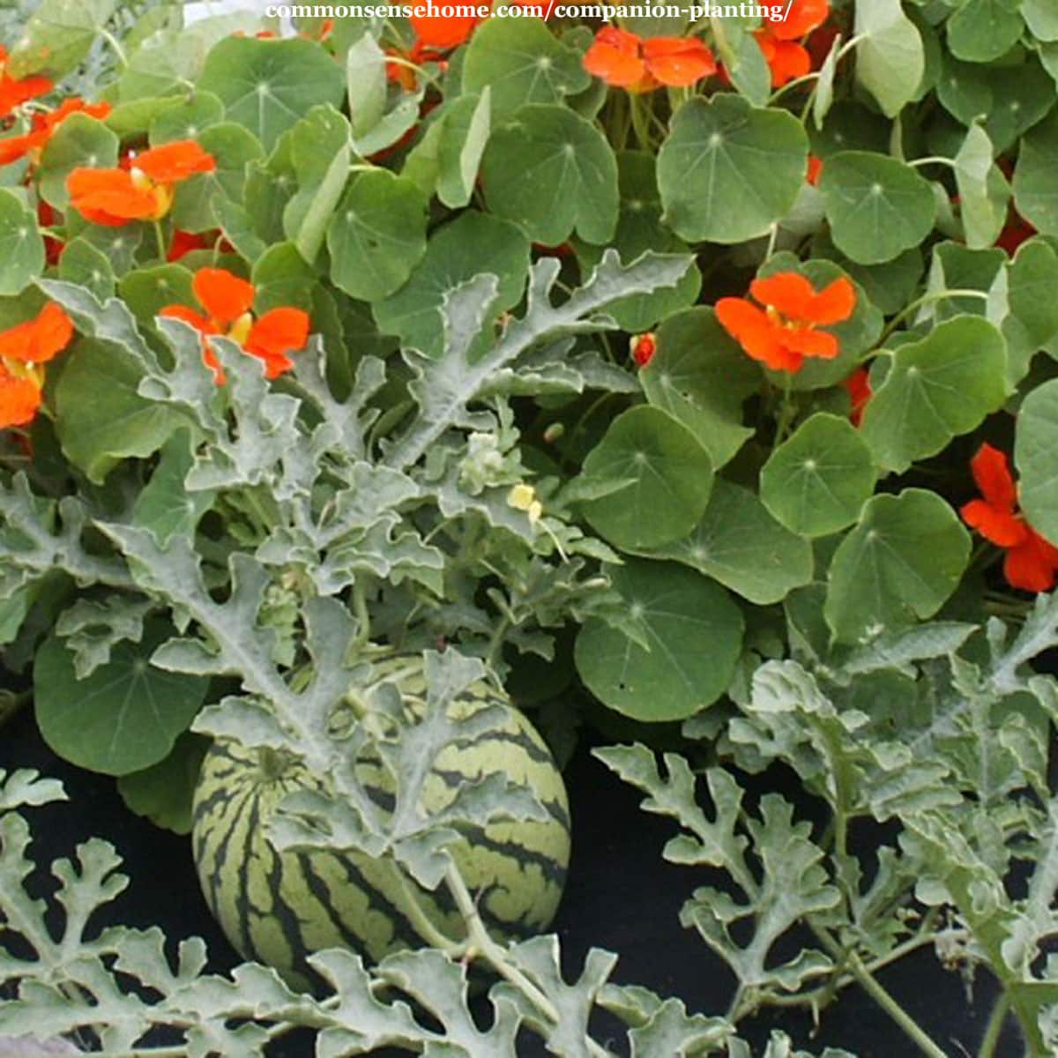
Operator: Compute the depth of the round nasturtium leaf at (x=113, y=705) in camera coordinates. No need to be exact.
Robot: Roughly 1203 mm.
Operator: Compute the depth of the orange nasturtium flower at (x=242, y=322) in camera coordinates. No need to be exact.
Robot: Roughly 1146 mm.
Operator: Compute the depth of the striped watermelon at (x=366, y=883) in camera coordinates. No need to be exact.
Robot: Roughly 1077 mm.
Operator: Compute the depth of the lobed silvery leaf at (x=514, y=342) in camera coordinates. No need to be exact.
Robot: Roughly 1144 mm.
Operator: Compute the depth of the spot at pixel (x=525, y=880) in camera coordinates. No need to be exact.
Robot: Roughly 1109 mm.
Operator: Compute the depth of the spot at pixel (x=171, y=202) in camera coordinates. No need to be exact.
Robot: Roughly 1218 mm.
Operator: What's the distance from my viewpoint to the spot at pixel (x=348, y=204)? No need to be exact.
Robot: Roughly 1174 mm.
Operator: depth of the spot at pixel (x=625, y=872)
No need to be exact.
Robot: Roughly 1225 mm.
